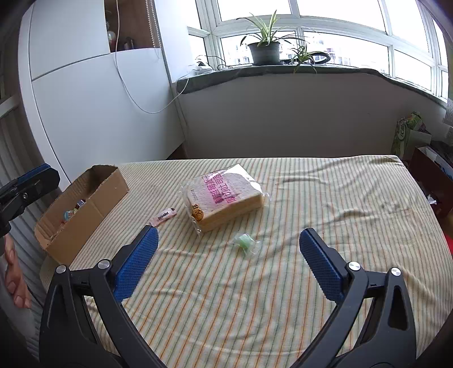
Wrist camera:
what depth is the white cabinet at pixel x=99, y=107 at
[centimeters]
40.3 cm
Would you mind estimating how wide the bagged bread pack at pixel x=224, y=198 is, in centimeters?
11.2 cm
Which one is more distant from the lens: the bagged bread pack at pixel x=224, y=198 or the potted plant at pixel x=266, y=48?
The potted plant
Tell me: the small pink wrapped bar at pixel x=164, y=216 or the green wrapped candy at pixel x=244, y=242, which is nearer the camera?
The green wrapped candy
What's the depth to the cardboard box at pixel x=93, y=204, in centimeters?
26.5 cm
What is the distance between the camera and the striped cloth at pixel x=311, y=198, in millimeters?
253 mm
